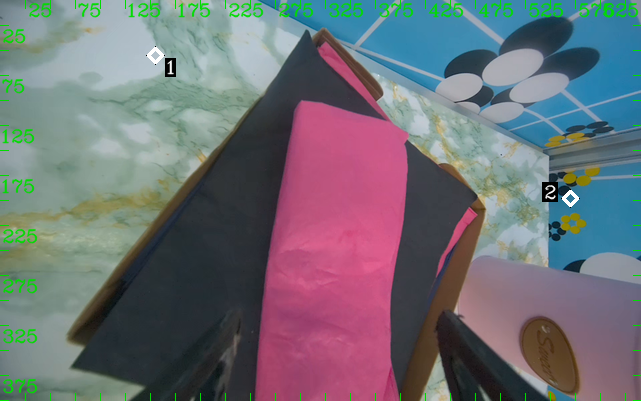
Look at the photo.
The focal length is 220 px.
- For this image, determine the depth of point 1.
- ~15.9 cm
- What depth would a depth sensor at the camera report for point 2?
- ~39.6 cm
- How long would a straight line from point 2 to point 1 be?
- ~59.9 cm
